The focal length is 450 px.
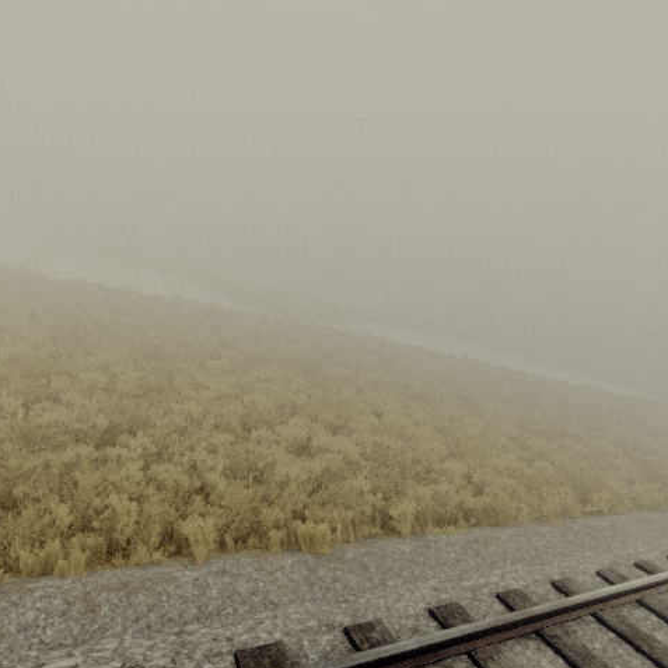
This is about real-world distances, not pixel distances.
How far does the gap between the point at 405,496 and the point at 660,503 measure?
24.4ft

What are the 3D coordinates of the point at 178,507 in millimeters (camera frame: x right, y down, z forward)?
(-2125, 2375, 6029)

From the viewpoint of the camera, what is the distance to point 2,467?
6045 millimetres

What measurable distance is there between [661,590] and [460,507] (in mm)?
3126

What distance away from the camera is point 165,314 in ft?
68.4

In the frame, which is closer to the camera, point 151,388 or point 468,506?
point 468,506

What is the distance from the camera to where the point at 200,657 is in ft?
11.6

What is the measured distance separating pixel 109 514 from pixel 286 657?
10.1ft

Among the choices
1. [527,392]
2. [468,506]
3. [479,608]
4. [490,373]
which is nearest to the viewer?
[479,608]

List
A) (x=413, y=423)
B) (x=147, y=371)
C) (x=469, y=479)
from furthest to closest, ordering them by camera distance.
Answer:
(x=413, y=423)
(x=147, y=371)
(x=469, y=479)

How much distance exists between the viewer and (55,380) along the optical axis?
31.4 ft

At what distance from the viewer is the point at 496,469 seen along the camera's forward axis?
1133cm

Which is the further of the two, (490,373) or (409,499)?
(490,373)

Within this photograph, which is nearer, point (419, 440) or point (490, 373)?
point (419, 440)

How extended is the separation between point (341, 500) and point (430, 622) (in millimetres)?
2784

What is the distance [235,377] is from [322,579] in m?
8.95

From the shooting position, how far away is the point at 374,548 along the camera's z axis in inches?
236

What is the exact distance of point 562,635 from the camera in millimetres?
4870

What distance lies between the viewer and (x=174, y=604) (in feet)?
13.7

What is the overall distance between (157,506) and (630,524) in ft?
29.6

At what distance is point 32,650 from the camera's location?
339 cm

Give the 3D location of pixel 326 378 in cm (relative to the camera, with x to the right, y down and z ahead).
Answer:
(-26, 153, 1506)

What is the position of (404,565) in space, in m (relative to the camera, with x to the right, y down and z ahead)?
(0.89, 2.97, 5.75)
